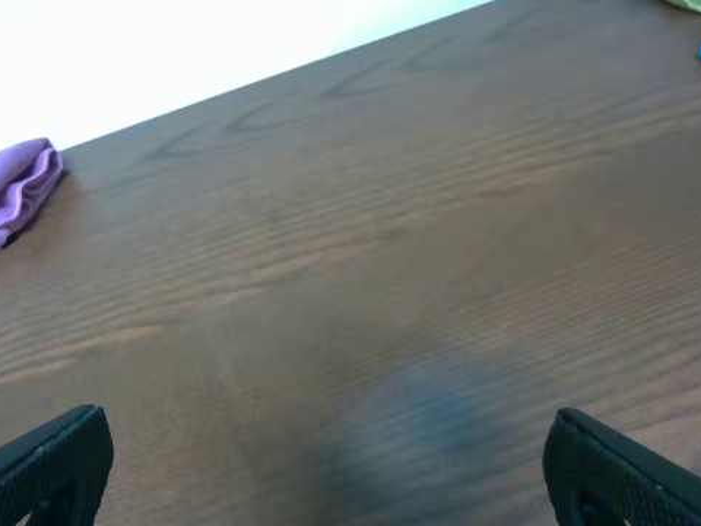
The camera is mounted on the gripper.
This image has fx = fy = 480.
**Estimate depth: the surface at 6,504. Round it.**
The surface at 6,504 appears at a camera distance of 6 centimetres.

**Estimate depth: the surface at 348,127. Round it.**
The surface at 348,127 appears at a camera distance of 46 centimetres.

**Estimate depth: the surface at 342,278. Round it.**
The surface at 342,278 appears at a camera distance of 32 centimetres.

